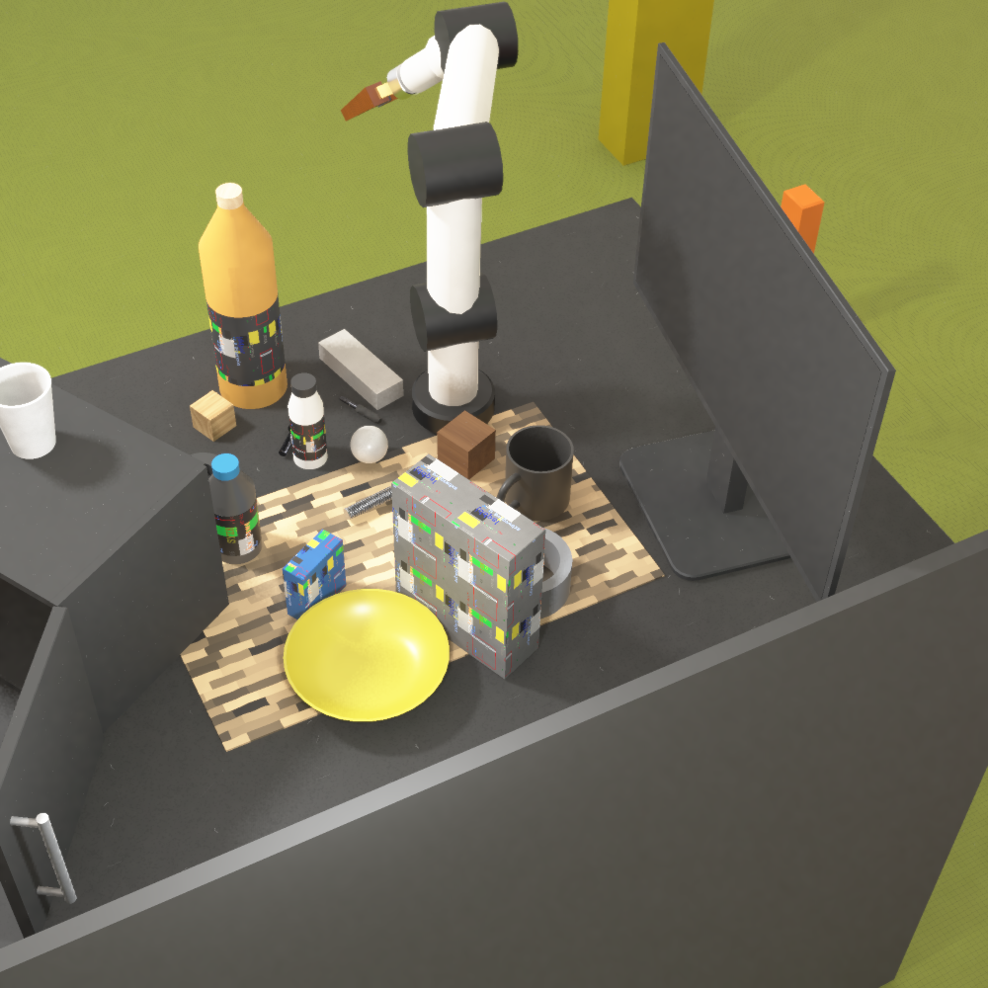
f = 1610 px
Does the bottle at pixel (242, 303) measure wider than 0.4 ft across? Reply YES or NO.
NO.
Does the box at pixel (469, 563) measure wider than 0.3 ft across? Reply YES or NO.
YES.
